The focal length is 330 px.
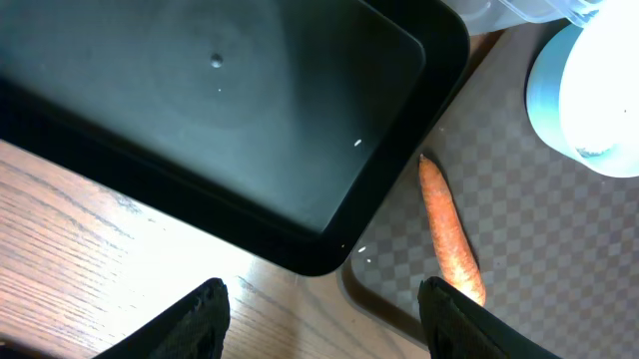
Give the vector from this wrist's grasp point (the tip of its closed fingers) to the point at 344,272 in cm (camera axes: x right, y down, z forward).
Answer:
(1.9, 4.1, 16.6)

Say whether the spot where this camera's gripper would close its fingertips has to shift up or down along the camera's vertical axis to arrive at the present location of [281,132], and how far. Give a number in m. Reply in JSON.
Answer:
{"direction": "up", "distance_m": 0.067}

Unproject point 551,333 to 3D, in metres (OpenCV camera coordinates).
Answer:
(0.219, 0.147, 0.307)

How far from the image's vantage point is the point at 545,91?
21.9cm

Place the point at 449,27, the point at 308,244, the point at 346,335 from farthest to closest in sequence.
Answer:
the point at 346,335, the point at 308,244, the point at 449,27

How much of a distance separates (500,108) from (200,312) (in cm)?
25.1

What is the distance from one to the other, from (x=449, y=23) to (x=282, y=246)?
0.18 metres

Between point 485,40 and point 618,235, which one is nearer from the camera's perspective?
point 485,40

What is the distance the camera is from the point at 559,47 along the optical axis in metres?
0.22

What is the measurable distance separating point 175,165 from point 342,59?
0.14m

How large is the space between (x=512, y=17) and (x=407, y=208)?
14.2cm

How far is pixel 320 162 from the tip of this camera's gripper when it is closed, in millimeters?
149

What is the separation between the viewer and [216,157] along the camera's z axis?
22.7 centimetres

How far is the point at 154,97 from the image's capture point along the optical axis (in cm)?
21.2

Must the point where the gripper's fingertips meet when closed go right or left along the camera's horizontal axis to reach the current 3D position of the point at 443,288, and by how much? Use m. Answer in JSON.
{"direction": "right", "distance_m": 0.032}

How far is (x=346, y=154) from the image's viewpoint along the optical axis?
23.8 cm

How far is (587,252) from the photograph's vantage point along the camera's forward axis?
28.9cm

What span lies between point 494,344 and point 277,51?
20.5cm

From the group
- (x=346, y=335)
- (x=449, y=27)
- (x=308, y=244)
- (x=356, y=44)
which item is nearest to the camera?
(x=449, y=27)

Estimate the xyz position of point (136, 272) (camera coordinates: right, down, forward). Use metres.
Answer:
(-0.139, 0.069, 0.240)

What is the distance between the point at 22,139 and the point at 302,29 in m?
0.17

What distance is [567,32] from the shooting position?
0.22 m

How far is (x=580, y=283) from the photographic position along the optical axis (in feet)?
0.97

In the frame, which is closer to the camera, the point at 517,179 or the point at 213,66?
the point at 213,66

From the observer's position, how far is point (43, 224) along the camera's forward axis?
224 mm

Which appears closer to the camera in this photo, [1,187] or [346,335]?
[1,187]

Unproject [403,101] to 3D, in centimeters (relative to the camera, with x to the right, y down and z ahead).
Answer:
(5.9, -5.7, 23.4)
